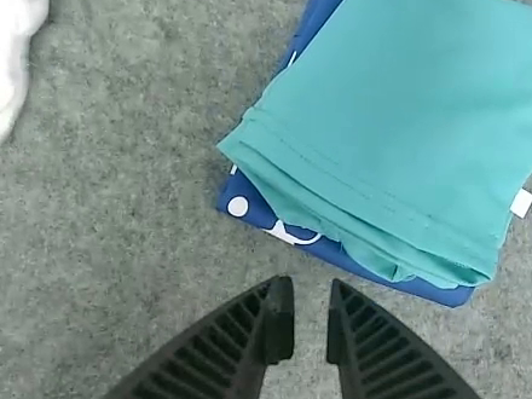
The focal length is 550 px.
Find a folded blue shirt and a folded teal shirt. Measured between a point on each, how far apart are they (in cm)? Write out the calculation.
Folded blue shirt: at (256, 203), depth ≈ 27.4 cm
Folded teal shirt: at (416, 145), depth ≈ 27.5 cm
Difference in the image plane ≈ 8.5 cm
Depth difference = 27.5 - 27.4 = 0.1 cm
Straight-line distance = √(difference in the image plane² + depth difference²) = √(8.5² + 0.1²) = 8.5 cm
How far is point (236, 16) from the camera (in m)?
0.285
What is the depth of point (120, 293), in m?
0.272
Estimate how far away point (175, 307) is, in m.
0.280
